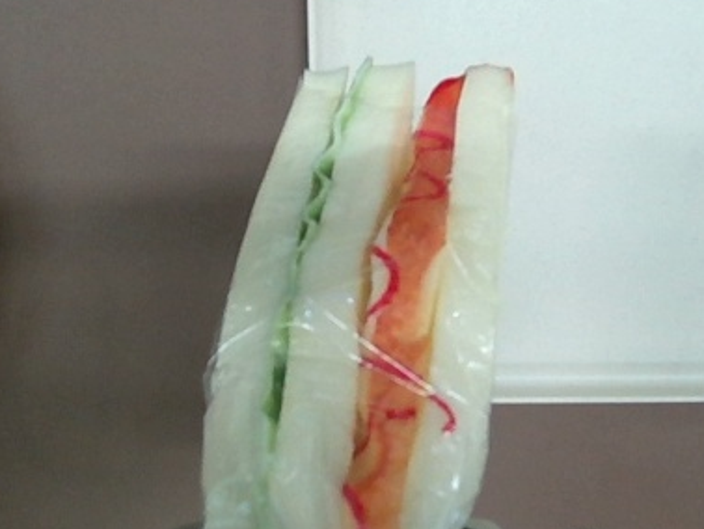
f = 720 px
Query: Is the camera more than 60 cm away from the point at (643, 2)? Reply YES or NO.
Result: NO
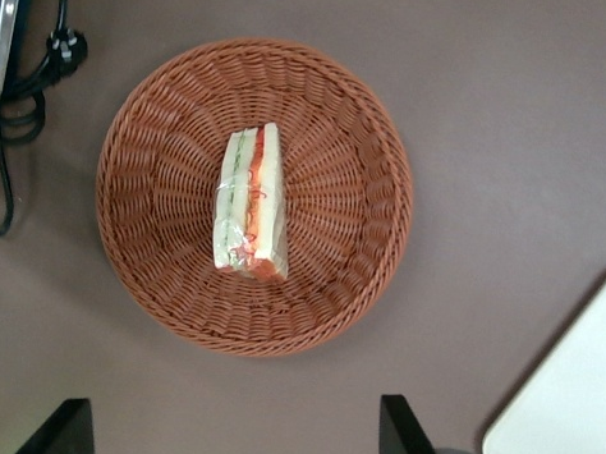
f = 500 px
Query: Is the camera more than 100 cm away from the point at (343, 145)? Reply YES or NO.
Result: NO
